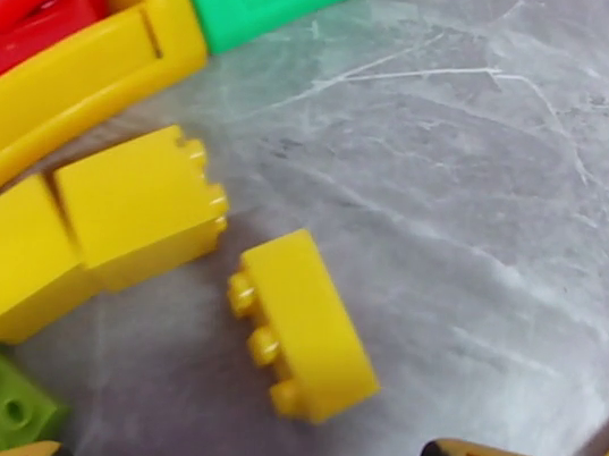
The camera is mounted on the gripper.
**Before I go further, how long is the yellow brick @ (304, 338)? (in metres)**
0.048m

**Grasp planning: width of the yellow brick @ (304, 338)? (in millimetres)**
28mm

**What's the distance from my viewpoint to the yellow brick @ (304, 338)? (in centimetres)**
11.8cm

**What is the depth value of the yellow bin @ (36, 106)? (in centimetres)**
12.7cm

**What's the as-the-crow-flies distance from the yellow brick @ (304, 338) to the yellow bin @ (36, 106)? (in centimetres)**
10.0cm

